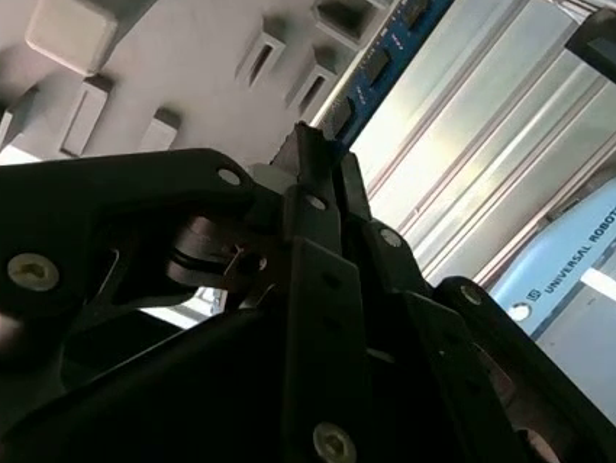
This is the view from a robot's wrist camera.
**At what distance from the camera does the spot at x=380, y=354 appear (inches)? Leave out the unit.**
3.9

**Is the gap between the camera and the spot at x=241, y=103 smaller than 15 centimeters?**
no

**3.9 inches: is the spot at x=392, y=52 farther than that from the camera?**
yes

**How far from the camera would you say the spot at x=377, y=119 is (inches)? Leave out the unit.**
14.8

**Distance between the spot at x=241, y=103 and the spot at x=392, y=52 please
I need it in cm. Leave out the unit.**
22.2

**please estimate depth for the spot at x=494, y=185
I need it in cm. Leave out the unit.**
40.9

